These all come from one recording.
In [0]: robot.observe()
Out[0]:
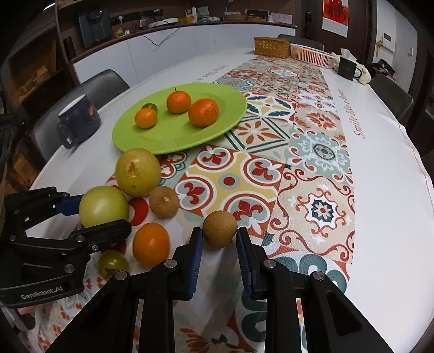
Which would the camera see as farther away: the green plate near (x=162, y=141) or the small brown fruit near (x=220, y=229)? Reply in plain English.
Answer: Checking the green plate near (x=162, y=141) against the small brown fruit near (x=220, y=229), the farther from the camera turns out to be the green plate.
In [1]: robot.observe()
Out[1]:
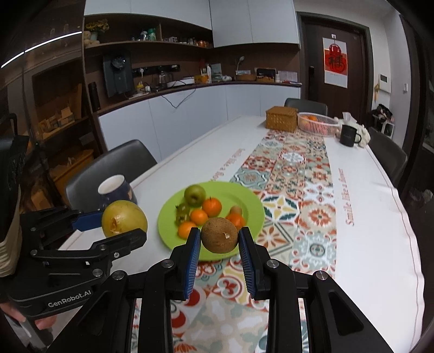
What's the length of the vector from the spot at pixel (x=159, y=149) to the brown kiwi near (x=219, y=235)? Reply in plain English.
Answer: Straight-line distance, the spot at pixel (x=159, y=149) to the brown kiwi near (x=219, y=235): 122.7 cm.
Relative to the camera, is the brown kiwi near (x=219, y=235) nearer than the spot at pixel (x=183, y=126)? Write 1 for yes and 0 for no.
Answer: 1
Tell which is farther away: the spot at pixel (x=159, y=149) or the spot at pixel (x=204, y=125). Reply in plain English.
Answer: As for the spot at pixel (x=159, y=149) and the spot at pixel (x=204, y=125), the farther away is the spot at pixel (x=204, y=125).
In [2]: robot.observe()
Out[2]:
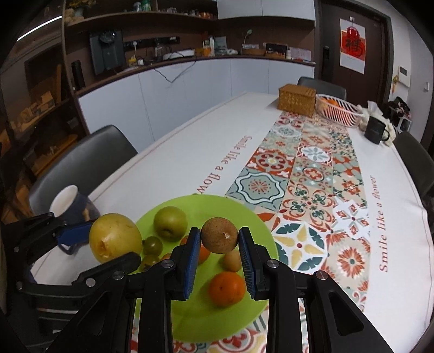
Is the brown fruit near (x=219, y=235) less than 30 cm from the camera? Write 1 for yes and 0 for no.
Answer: 1
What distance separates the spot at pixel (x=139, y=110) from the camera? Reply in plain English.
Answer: From the viewpoint of this photo, the spot at pixel (x=139, y=110) is 86.6 cm away.
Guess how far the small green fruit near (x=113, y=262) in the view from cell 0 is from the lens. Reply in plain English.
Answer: Seen from the camera, the small green fruit near (x=113, y=262) in the view from cell 0 lies at a depth of 10.3 cm.
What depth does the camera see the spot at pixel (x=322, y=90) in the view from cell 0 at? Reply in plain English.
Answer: The camera depth at the spot at pixel (x=322, y=90) in the view from cell 0 is 32.8 cm.
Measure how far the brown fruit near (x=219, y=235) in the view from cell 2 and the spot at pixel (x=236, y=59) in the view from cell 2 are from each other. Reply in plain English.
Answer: The spot at pixel (x=236, y=59) in the view from cell 2 lies at a distance from the brown fruit near (x=219, y=235) in the view from cell 2 of about 193.6 cm.
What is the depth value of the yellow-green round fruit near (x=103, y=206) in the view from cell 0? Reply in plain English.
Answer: The yellow-green round fruit near (x=103, y=206) in the view from cell 0 lies at roughly 11.2 cm from the camera.
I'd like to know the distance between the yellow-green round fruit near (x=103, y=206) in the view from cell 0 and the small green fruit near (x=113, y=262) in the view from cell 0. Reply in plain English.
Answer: A string stretched from the yellow-green round fruit near (x=103, y=206) in the view from cell 0 to the small green fruit near (x=113, y=262) in the view from cell 0 would measure 4.6 cm.
